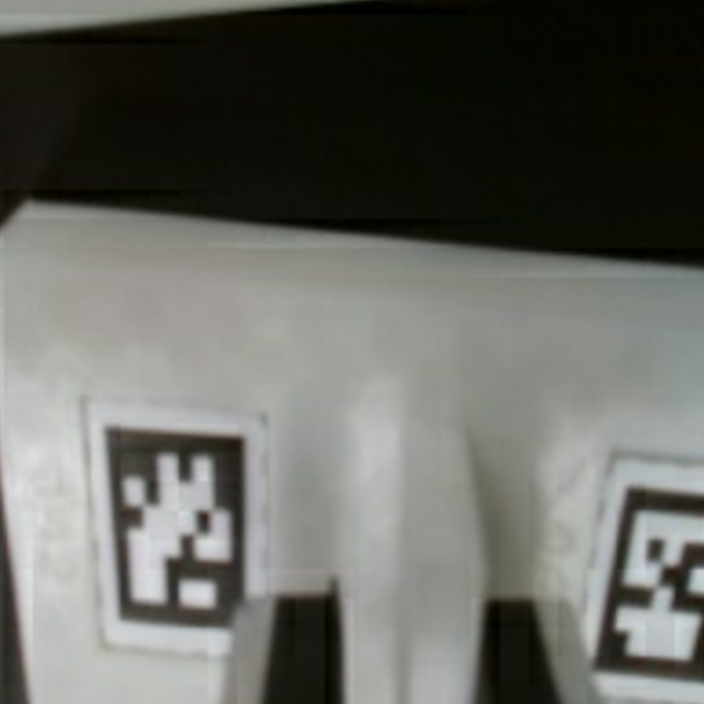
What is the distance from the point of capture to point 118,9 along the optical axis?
7.9cm

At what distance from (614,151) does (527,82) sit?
0.014 metres

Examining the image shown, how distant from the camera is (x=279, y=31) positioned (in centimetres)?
8.1

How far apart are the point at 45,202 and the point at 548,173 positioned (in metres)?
0.076

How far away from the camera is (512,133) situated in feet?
0.273

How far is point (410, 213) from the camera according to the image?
8.7 cm

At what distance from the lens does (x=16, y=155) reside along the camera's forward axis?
8.6cm

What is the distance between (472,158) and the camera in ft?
0.276

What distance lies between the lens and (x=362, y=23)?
0.262 feet

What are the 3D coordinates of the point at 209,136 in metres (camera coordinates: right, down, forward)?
(-0.021, -0.018, 0.085)

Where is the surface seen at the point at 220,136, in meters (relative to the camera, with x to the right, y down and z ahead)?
(-0.019, -0.018, 0.085)

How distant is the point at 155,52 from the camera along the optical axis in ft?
0.268

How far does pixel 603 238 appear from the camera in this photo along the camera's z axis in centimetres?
8.6

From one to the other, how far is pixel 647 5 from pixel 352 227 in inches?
1.76

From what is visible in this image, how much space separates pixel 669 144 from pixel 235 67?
0.063 metres

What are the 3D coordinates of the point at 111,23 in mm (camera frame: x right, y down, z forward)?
(-33, -26, 80)

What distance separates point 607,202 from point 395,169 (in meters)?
0.031

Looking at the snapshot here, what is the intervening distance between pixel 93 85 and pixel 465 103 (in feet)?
0.175
